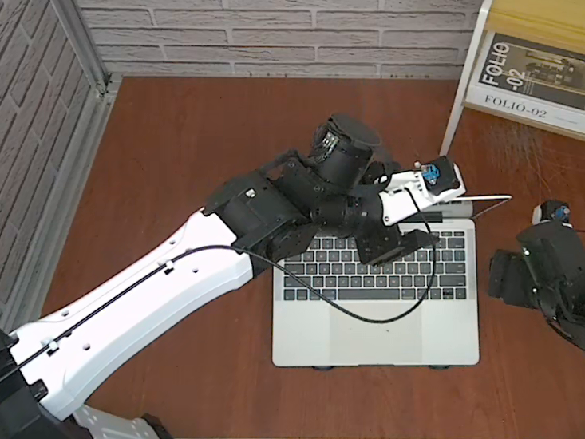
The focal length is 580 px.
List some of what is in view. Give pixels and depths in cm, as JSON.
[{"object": "Folio 02 book", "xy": [520, 75], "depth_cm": 96.2}]
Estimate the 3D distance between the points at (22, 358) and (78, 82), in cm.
89.4
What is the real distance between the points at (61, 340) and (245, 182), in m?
0.19
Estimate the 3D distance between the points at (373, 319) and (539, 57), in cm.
65.9
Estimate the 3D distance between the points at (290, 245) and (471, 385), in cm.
49.7
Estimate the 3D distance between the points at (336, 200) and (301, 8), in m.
0.64
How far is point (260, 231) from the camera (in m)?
0.49
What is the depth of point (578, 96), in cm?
93.4
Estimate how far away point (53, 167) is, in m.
1.09
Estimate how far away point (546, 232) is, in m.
0.68
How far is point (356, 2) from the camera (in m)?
1.12
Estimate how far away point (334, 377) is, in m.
0.85
